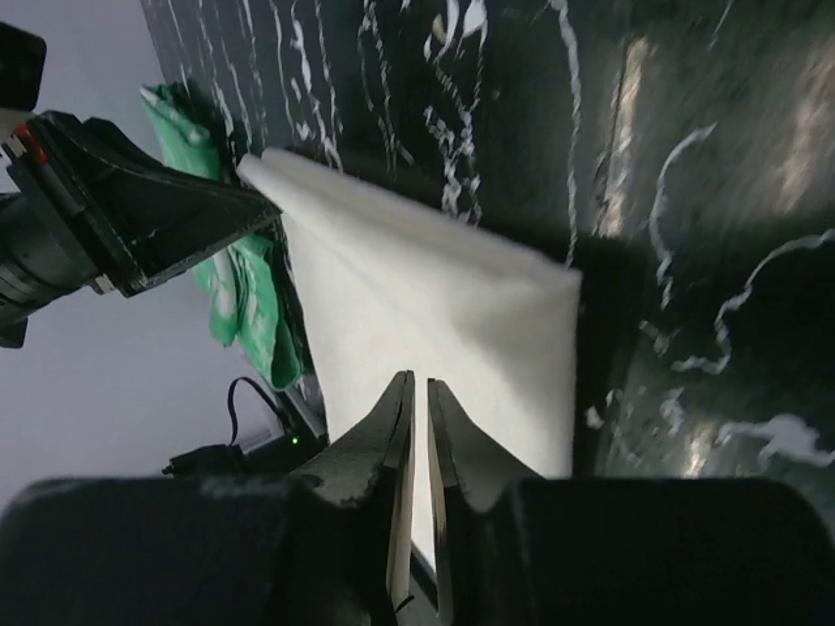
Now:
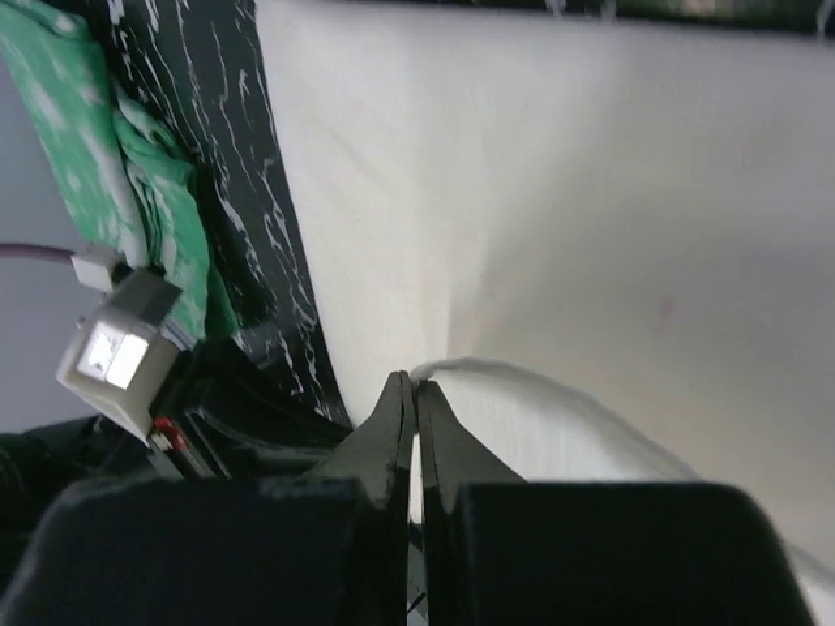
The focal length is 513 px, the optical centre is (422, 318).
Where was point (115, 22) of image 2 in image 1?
[228, 135]
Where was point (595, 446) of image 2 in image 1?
hidden
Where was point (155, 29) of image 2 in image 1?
[250, 143]
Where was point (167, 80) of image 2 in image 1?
hidden
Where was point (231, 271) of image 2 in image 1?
[295, 326]
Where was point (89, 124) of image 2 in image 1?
hidden
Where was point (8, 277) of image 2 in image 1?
[141, 313]
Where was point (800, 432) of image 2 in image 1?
hidden
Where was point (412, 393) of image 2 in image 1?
on the gripper
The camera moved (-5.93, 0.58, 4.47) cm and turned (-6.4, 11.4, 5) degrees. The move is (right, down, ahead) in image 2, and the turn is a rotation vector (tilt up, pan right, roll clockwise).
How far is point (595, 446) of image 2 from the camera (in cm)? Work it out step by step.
In image 1: hidden, so can't triangulate
Depth by eye ≈ 16.7 cm
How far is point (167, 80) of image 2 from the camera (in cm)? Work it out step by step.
In image 1: hidden, so can't triangulate
Depth by eye ≈ 29.0 cm
